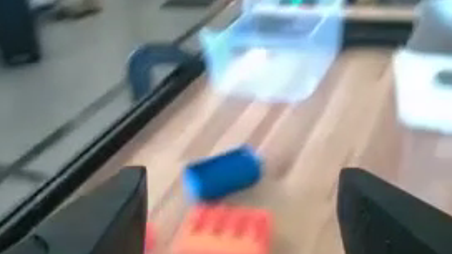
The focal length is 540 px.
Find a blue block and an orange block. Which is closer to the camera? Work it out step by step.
Blue block: at (223, 173), depth ≈ 47.1 cm
Orange block: at (223, 236), depth ≈ 39.8 cm
Depths: 39.8 < 47.1
Closer to the camera: orange block
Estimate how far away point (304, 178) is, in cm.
48.6
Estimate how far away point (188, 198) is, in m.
0.477
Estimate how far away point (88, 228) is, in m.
0.077
